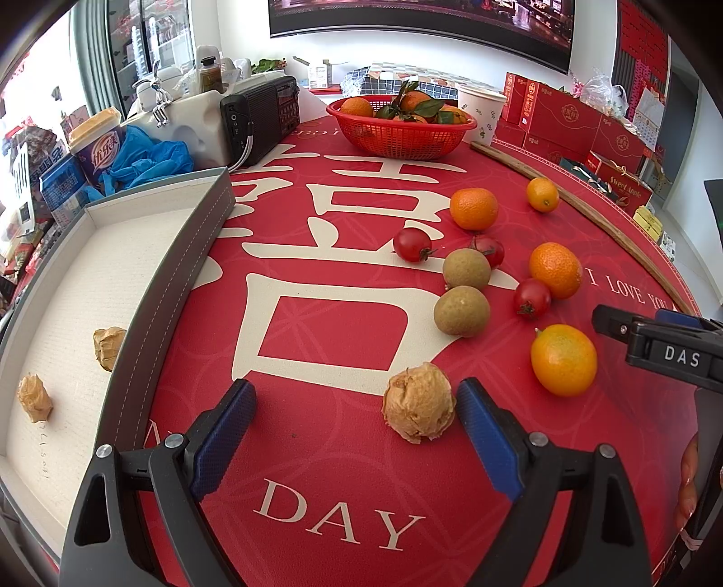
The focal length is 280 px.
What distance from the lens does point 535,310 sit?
0.128 metres

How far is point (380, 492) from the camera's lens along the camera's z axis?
0.093 metres

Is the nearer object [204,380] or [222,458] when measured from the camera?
[222,458]

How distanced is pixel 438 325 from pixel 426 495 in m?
0.078

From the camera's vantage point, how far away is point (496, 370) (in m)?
0.123

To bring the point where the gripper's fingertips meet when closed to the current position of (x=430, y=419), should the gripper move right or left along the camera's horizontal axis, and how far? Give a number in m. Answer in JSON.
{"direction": "right", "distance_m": 0.028}

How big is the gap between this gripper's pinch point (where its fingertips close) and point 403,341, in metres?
0.031

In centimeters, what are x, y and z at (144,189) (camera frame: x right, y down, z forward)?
(-20.0, -11.3, 19.0)

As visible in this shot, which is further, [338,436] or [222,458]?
[338,436]

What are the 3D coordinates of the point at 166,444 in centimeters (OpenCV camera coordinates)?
(-5.8, 4.2, 6.4)

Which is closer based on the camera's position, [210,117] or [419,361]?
[419,361]

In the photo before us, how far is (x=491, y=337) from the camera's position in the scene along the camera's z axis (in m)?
0.135

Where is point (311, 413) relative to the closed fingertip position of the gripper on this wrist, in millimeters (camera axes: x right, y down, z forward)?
(-18, 11, -17)

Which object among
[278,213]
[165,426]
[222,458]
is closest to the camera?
[222,458]

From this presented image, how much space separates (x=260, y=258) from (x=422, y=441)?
0.143 meters

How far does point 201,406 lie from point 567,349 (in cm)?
17.2

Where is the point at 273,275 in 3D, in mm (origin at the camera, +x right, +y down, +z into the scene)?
(-49, -20, 162)

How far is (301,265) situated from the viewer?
0.547ft

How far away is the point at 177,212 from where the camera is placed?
0.681 ft

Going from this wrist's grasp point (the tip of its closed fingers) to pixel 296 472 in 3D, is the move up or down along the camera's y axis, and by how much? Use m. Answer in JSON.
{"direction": "down", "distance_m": 0.032}

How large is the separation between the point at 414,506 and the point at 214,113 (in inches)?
13.95

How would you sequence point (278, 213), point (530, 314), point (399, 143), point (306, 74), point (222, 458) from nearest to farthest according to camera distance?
point (222, 458) < point (530, 314) < point (278, 213) < point (399, 143) < point (306, 74)

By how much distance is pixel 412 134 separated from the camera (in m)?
0.220

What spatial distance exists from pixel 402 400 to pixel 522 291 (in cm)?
9.3

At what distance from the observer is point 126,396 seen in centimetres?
8.9

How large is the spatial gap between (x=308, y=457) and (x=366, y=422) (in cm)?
2.9

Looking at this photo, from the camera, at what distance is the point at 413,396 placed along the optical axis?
0.309 feet
